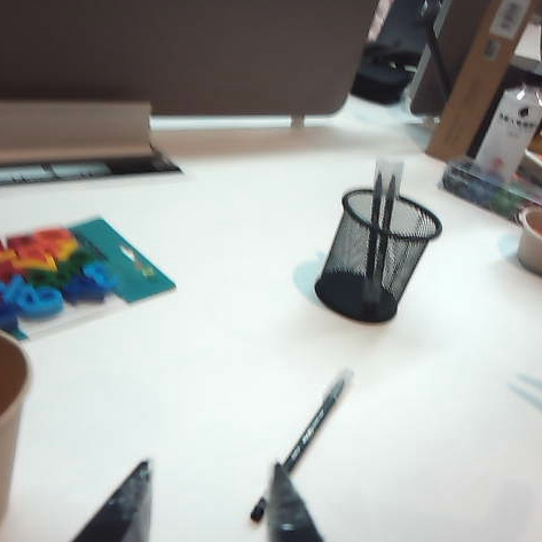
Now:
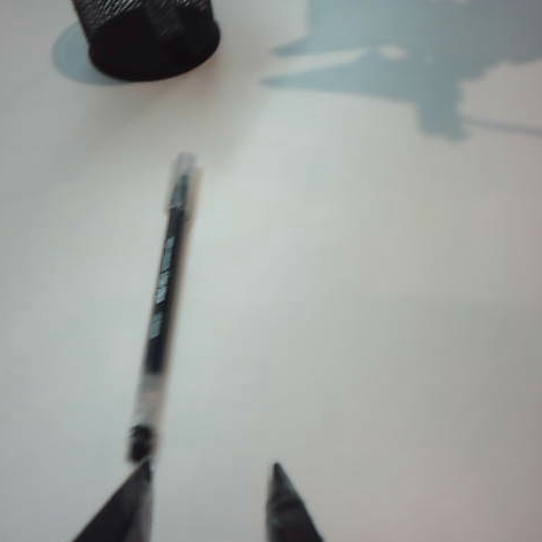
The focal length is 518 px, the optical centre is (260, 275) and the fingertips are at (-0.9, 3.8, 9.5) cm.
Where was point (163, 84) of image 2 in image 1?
[351, 323]
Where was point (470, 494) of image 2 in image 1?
out of view
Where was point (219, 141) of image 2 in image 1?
[370, 373]
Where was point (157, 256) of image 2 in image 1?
[310, 417]
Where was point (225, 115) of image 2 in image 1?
[379, 360]
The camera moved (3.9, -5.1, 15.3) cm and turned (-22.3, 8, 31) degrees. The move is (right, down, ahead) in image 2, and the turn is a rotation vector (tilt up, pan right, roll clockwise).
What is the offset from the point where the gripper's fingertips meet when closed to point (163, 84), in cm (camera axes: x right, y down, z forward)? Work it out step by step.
Match in image 1: (351, 323)
Lens distortion: small
Corrected for the turn = (351, 323) rotated by (22.3, -8, -31) degrees = (240, 90)
Parallax in x = 240 - 163 = 77 px
Pixels from centre = 240 - 260 = -20 px
Depth = (focal length * move right - pixels from centre * move ahead) / parallax = (518 * 3.9 - (-20) * 15.3) / 77 = (2020.2 - (-306)) / 77 = 2326.2 / 77 = 30.2 cm
Right of the camera = (x - centre x) * depth / focal length = (163 - 260) * 30.2 / 518 = -5.7 cm
Down from the camera = (y - centre y) * depth / focal length = (84 - 275) * 30.2 / 518 = -11.1 cm
Offset = (right, down, depth) - fingertips = (-5.7, -11.1, 30.2) - (-0.9, 3.8, 9.5) = (-4.8, -14.9, 20.7) cm
Between the fingers? no
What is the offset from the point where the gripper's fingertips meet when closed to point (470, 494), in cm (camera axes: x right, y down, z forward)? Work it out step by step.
Match in image 1: out of view, so can't triangulate
Depth by eye ≈ 16.6 cm
Right of the camera = (x - centre x) * depth / focal length = (470 - 260) * 16.6 / 518 = 6.7 cm
Down from the camera = (y - centre y) * depth / focal length = (494 - 275) * 16.6 / 518 = 7.0 cm
Offset = (right, down, depth) - fingertips = (6.7, 7.0, 16.6) - (-0.9, 3.8, 9.5) = (7.6, 3.2, 7.1) cm
Between the fingers? no
